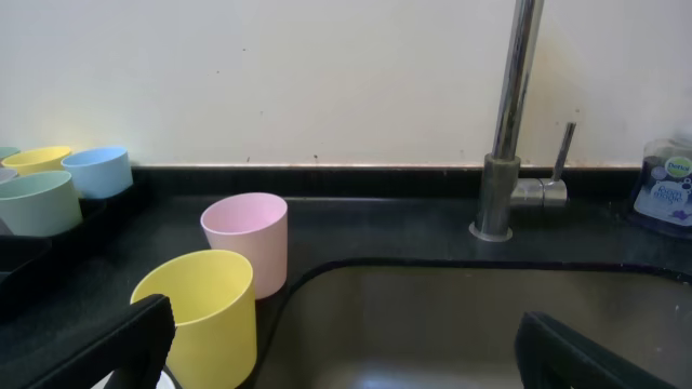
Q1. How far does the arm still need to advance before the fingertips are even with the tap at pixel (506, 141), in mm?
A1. 256 mm

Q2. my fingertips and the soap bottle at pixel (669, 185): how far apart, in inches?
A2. 15.9 in

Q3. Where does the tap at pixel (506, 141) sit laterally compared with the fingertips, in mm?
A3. Right by 138 mm

